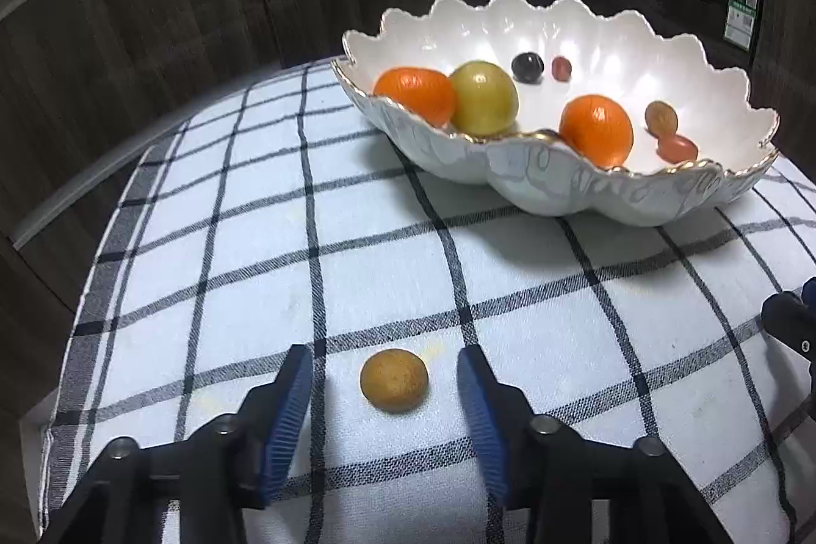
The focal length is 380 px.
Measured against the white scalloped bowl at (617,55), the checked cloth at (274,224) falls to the left in the image.
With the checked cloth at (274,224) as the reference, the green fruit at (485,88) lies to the right in the picture.
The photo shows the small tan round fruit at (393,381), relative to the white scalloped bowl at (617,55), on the left.
